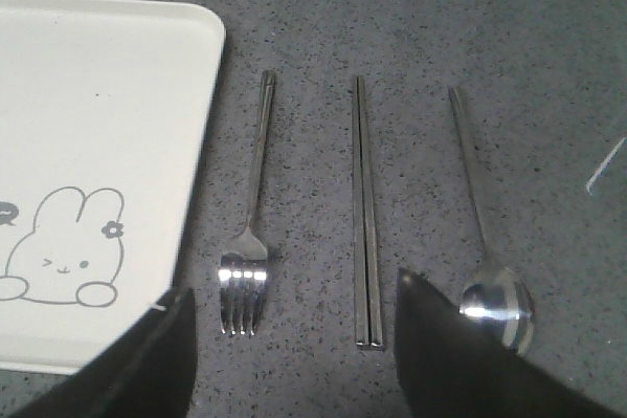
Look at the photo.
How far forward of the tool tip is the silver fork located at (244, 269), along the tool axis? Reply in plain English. The along-axis distance from the fingertips to the silver fork located at (244, 269) works out to 14.4 centimeters.
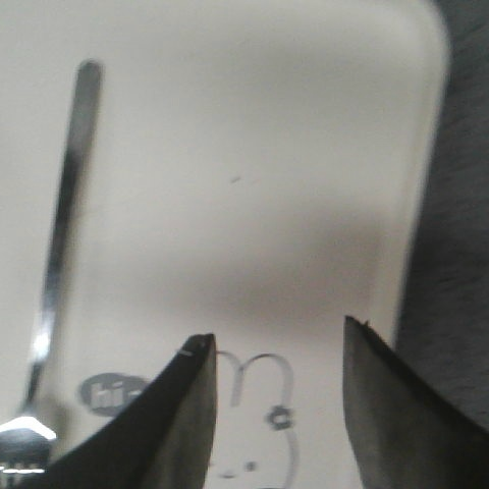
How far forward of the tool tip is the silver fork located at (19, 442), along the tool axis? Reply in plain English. The along-axis distance from the fingertips to the silver fork located at (19, 442) works out to 5.5 centimeters.
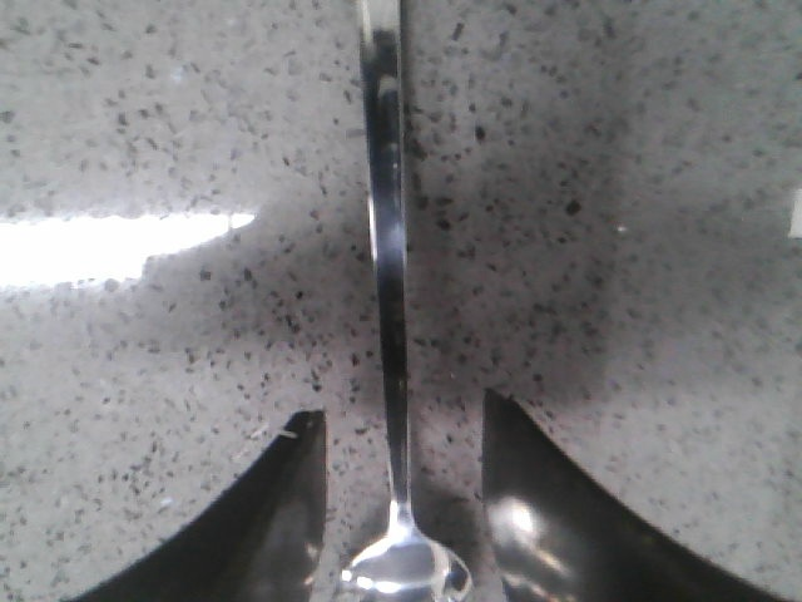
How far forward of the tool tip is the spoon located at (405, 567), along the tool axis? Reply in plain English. The along-axis distance from the fingertips to the spoon located at (405, 567) works out to 3.0 centimeters.
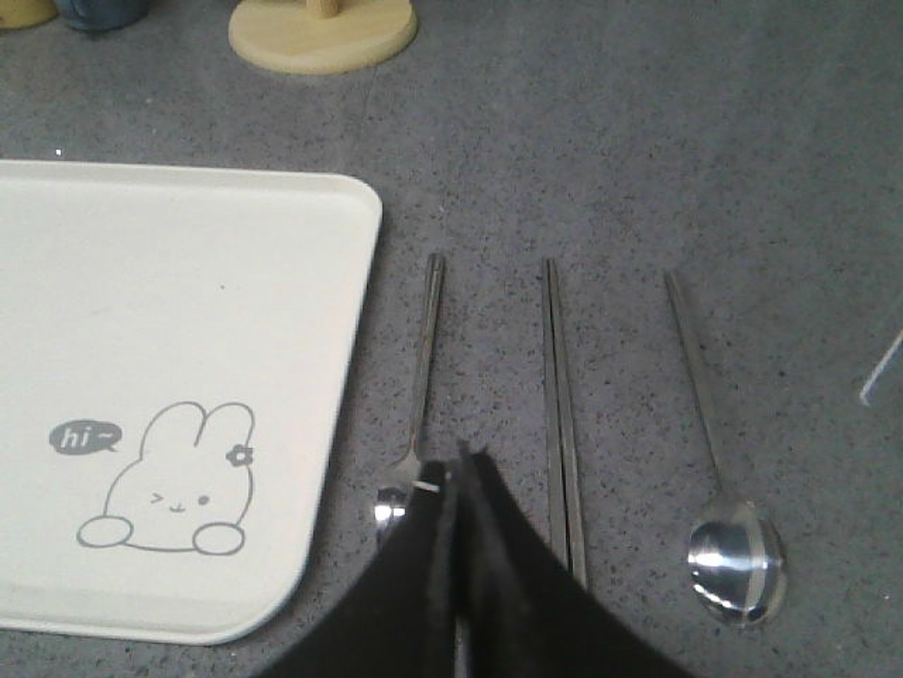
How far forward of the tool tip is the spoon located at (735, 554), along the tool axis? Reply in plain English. The along-axis distance from the fingertips to the spoon located at (735, 554) works out to 12.9 centimeters.
